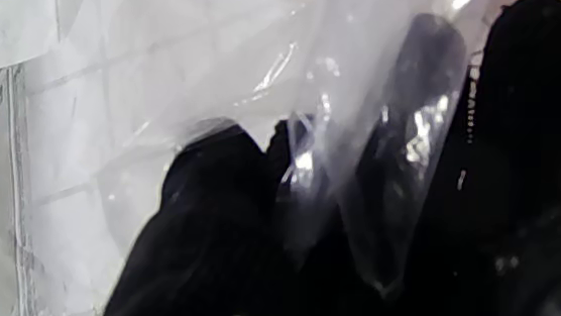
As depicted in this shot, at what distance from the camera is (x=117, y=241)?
0.551 m

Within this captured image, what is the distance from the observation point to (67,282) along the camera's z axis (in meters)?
0.566

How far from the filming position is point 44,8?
62.3 cm

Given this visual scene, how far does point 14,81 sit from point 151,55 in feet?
0.519

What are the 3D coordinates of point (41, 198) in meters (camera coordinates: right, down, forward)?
(-0.226, 0.037, 0.590)

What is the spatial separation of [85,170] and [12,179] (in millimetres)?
80

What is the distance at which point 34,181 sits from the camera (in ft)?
1.955

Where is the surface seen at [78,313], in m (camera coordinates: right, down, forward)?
(-0.178, 0.139, 0.556)

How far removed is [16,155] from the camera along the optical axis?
607mm

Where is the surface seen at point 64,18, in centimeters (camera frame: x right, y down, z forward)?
(-22.1, -14.7, 61.3)

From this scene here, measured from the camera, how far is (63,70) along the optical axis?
1.985 ft

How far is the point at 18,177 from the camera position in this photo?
0.602 m

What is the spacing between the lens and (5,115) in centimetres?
61.9

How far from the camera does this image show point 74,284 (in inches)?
22.17
